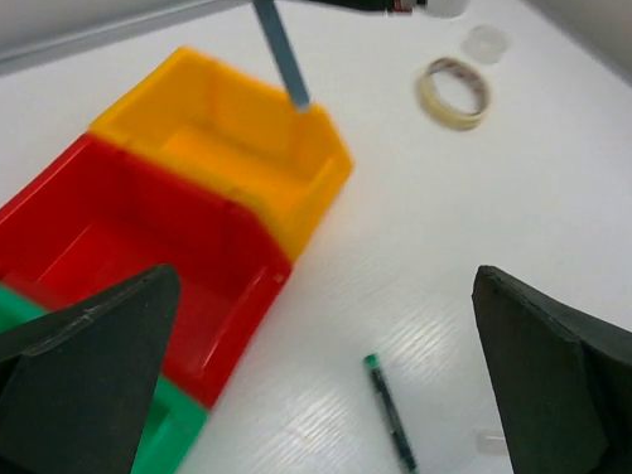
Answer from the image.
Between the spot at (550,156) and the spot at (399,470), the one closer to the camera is the spot at (399,470).
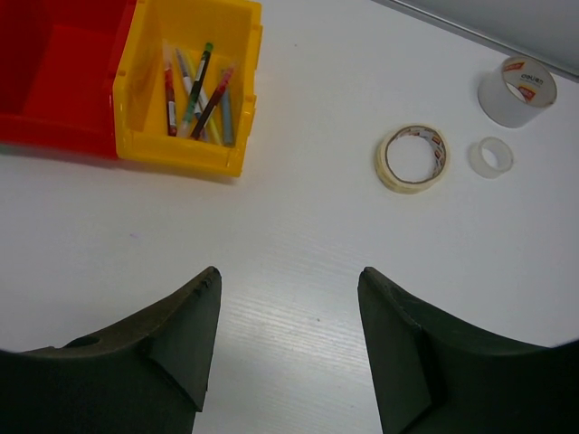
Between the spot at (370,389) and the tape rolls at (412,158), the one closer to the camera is the spot at (370,389).
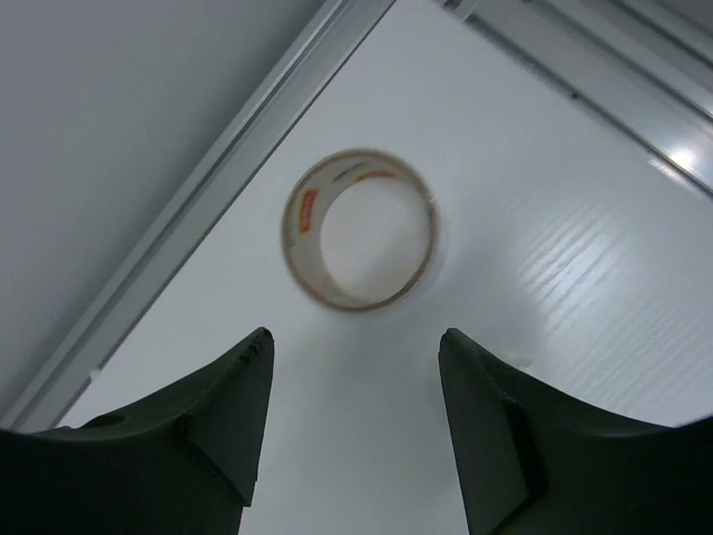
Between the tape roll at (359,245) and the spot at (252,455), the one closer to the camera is the spot at (252,455).
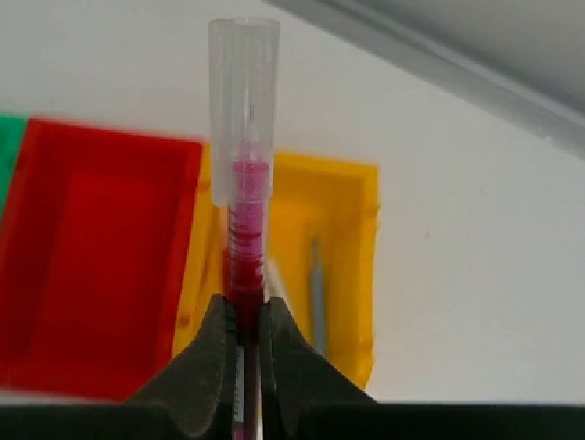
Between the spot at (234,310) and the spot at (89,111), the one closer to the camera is the spot at (234,310).
